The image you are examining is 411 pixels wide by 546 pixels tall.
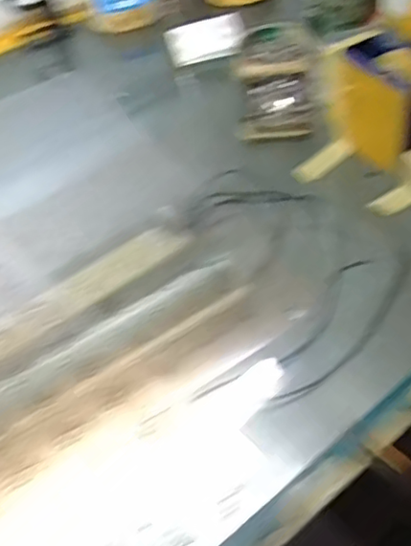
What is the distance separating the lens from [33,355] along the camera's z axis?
43.0 centimetres

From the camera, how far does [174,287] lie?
43.0 centimetres

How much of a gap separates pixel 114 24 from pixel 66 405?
19.87 inches

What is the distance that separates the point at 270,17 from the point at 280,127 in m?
0.27

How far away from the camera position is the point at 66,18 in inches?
29.45

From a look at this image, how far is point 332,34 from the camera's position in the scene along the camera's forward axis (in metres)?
0.53

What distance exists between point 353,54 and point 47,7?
1.347 feet

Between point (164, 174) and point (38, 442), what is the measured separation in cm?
60.0

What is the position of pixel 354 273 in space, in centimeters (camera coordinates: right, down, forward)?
(16.3, 0.0, 67.5)

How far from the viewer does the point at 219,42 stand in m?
0.66

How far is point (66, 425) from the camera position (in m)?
0.39

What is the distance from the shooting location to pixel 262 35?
65.3 cm

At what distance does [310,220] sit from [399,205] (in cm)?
22.6

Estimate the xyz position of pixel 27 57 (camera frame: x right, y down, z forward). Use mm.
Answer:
(-210, -258, 783)

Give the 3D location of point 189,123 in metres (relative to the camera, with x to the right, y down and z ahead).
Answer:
(-0.022, -0.227, 0.970)

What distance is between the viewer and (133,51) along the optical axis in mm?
785

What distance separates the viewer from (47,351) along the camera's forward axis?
0.43 m
